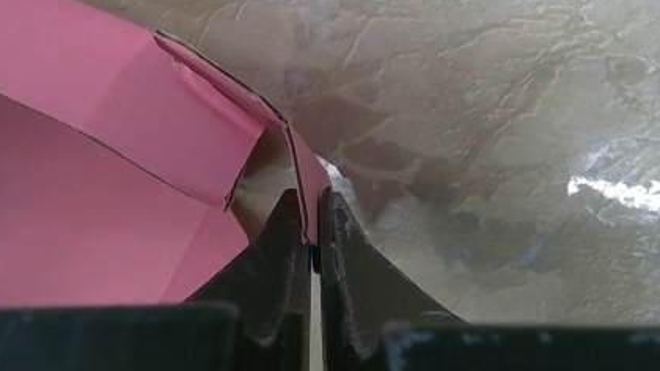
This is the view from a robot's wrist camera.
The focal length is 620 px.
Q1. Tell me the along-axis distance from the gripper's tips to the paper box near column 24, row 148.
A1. 3.9 centimetres

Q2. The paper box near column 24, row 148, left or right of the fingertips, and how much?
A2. 9.3 centimetres left

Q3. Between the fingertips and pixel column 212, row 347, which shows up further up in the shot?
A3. the fingertips

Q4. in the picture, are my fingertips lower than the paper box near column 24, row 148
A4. yes

